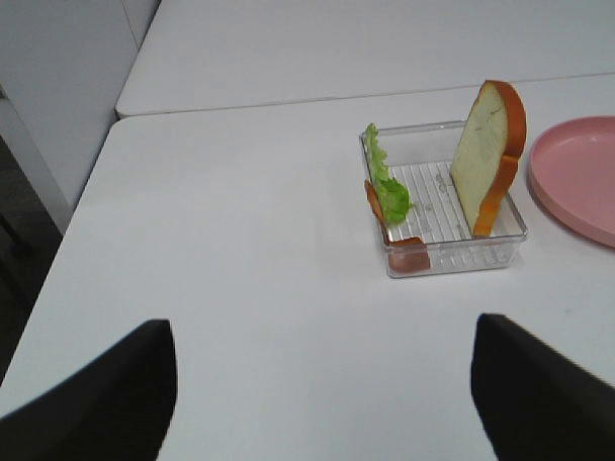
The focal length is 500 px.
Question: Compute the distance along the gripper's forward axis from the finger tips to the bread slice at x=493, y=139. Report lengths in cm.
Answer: 36.9 cm

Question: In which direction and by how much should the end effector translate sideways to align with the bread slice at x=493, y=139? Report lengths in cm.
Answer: Right 16.8 cm

